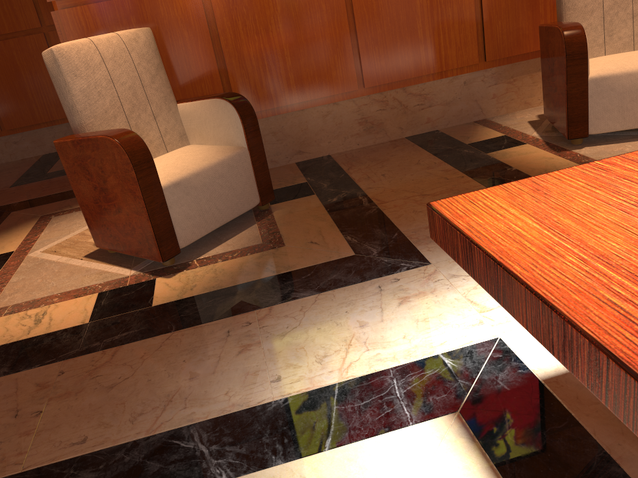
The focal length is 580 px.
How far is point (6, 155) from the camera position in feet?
17.4

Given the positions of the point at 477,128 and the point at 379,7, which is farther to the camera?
the point at 477,128

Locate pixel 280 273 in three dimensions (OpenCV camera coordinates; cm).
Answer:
(-15, 13, 224)

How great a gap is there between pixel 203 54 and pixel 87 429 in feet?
7.42

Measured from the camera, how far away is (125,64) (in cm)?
265

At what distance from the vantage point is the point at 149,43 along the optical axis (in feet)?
9.07

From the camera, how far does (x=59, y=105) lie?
5190mm

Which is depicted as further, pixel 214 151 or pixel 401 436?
pixel 214 151

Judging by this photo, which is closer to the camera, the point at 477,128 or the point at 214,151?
the point at 214,151

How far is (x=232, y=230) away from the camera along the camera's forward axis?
2.74 metres

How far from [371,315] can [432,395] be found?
0.43 m

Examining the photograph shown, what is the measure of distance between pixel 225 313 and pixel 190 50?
71.3 inches

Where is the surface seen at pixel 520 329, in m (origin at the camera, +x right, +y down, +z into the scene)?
(0.57, 0.26, 1.65)

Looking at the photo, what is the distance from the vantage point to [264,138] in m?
3.51

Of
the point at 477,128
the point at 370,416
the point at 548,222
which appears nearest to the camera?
the point at 548,222

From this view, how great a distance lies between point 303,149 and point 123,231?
1.42m

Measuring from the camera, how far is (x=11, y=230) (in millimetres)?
3375

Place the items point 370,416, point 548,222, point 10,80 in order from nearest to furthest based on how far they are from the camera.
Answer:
point 548,222
point 370,416
point 10,80

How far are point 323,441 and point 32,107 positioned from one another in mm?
4863

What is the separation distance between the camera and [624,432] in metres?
1.26

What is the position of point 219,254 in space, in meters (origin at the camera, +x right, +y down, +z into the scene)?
(-0.43, 0.07, 2.51)

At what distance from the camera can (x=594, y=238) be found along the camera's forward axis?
0.95 m

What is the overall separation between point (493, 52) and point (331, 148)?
1.18m
